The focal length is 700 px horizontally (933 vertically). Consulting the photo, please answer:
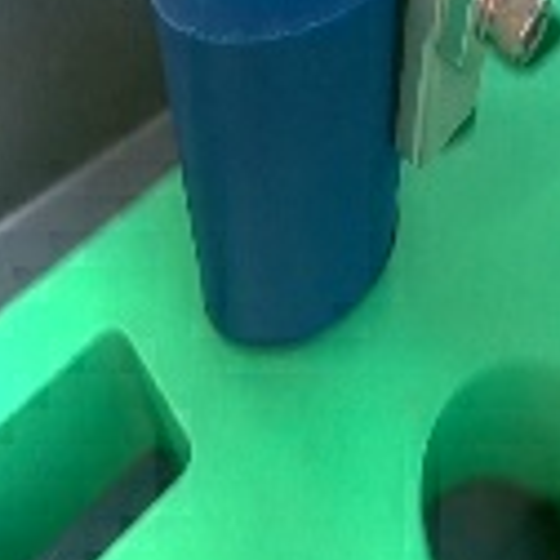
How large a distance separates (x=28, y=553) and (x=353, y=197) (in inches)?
4.61

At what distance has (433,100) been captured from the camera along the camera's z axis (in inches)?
4.92

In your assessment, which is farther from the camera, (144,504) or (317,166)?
(144,504)

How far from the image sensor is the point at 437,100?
0.126m

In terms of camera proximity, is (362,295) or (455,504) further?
(455,504)

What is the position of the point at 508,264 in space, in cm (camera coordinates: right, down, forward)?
(5.8, -0.3, 17.2)

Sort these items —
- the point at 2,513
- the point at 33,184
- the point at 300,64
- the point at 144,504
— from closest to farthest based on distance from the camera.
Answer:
1. the point at 300,64
2. the point at 2,513
3. the point at 144,504
4. the point at 33,184

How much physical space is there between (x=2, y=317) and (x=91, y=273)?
2.2 cm

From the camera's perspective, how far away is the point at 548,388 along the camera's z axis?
16.3 cm

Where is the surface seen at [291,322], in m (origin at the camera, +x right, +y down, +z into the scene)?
(0.003, 0.007, 0.156)

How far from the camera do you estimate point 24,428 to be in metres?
0.167

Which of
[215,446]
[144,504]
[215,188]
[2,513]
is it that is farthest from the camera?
[144,504]

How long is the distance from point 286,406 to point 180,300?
3.4 centimetres

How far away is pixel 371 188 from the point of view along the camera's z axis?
0.140 metres

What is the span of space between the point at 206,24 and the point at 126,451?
0.365 ft

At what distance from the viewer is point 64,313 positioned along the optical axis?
0.172 m

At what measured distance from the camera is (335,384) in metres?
0.160

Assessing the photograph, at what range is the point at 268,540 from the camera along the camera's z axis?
146 millimetres

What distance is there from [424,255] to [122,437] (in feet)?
0.291

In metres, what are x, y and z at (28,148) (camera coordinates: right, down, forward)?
(-0.090, -0.036, 0.252)

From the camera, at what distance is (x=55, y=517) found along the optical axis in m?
0.191

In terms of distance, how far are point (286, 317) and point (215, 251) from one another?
0.065 feet

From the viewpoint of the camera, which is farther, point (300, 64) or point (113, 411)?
point (113, 411)
